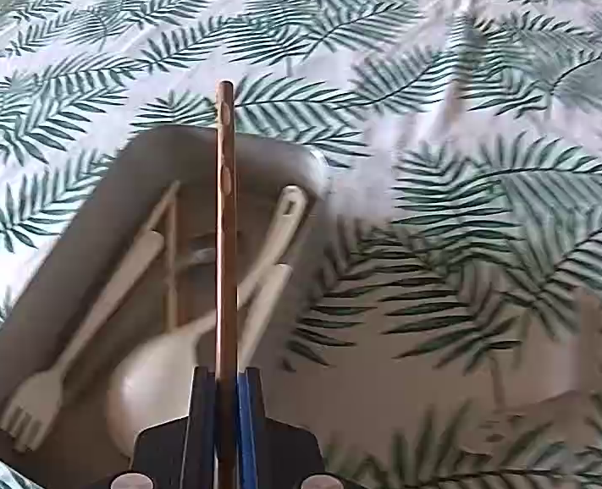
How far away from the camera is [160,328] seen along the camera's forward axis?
27.5cm

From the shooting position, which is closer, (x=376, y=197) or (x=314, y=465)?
(x=314, y=465)

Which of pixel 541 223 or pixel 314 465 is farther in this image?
pixel 541 223

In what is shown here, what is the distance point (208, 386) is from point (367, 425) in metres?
0.15

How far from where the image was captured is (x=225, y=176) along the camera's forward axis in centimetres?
15.5

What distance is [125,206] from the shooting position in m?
0.30

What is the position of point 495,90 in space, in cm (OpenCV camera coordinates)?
(16.0, -12.2, 38.8)

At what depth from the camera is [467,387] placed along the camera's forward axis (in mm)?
247

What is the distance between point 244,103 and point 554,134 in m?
0.24

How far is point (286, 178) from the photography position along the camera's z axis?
29.9cm

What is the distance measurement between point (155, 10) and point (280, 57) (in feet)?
0.62

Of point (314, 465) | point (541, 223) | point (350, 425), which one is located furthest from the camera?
point (541, 223)

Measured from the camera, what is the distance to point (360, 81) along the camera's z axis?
0.40 m

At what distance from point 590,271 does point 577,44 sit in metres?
0.28

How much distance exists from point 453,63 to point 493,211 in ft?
0.53

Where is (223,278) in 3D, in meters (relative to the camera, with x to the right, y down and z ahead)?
(-0.021, 0.009, 0.140)

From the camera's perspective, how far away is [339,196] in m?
0.33

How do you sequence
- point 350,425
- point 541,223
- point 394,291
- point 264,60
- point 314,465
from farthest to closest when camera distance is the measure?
point 264,60
point 541,223
point 394,291
point 350,425
point 314,465

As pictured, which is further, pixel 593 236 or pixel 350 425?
pixel 593 236

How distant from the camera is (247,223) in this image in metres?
0.31

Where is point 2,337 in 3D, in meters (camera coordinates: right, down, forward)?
(-0.143, 0.045, 0.220)

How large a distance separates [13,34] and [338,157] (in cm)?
46.0

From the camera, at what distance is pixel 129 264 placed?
0.972 ft
